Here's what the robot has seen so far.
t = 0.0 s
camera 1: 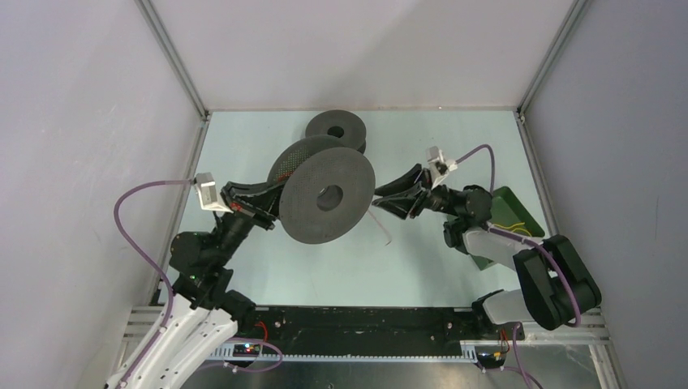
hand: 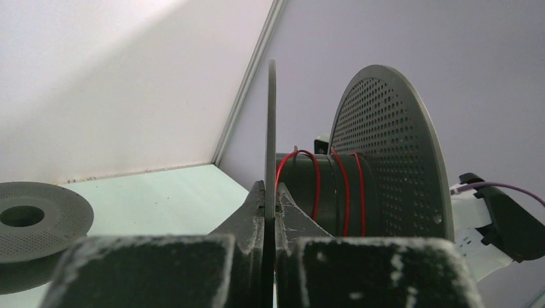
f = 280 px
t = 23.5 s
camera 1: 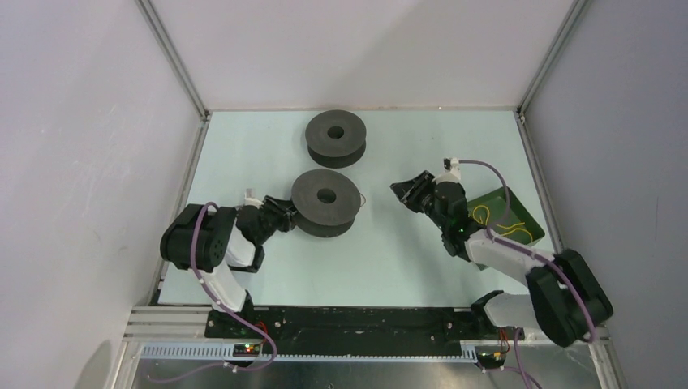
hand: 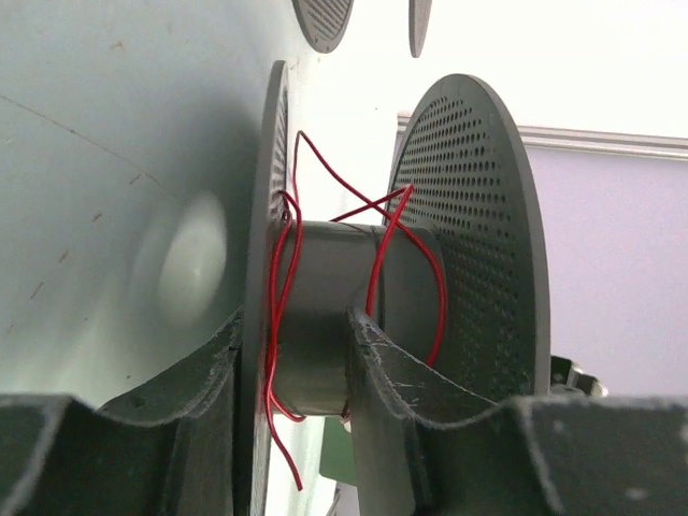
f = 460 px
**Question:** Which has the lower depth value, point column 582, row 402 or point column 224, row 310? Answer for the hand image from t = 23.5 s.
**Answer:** Point column 582, row 402.

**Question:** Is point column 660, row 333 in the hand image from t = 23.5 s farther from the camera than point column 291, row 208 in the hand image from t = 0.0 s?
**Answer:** Yes.

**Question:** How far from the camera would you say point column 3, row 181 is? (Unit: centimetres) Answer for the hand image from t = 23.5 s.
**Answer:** 9.3 cm.

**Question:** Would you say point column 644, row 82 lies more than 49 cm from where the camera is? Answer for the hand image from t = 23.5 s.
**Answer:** Yes.

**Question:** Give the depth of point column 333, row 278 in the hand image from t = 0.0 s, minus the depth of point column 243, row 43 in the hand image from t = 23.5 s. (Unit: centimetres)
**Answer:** -16.5 cm.

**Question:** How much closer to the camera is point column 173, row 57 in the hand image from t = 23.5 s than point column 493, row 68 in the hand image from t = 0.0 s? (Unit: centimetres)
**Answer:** 53.1 cm.

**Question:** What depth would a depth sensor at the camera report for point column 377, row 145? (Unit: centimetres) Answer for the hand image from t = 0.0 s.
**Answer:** 15.9 cm.

